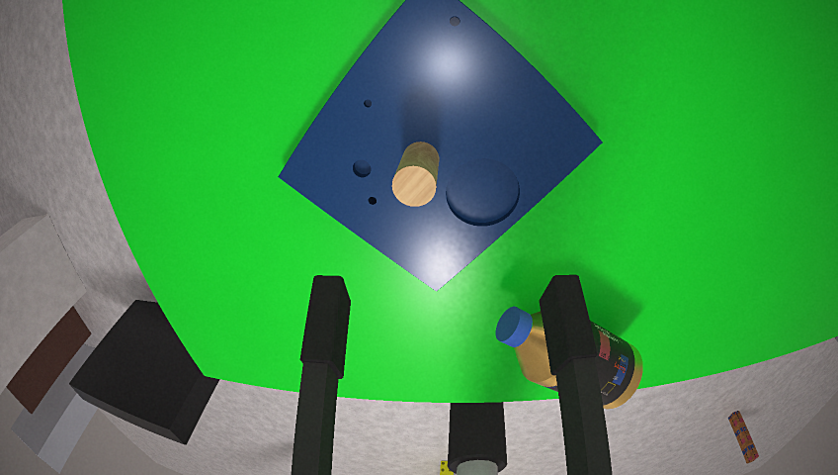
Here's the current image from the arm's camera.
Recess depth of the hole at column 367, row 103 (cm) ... 0.4
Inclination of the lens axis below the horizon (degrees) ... 58
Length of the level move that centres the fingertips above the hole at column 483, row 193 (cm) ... 3.2
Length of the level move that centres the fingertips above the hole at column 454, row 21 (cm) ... 8.8
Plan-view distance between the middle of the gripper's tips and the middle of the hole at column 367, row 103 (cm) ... 6.5
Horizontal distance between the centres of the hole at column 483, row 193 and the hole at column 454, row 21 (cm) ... 11.3
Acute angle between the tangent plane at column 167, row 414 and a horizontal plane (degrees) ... 90
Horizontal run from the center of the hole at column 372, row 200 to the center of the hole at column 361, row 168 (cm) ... 2.4
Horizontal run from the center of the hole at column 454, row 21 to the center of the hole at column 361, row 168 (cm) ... 11.3
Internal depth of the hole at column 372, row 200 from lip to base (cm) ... 1.0
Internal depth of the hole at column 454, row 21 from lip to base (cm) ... 0.8
